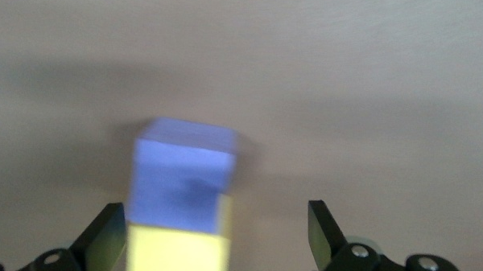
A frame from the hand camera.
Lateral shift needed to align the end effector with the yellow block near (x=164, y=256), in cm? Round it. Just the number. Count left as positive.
+4

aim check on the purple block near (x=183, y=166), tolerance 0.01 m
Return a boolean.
false

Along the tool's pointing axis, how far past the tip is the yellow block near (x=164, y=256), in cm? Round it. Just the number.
3

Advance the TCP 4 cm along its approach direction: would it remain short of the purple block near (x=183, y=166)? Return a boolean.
false

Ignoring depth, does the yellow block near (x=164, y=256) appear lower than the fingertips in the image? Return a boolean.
true

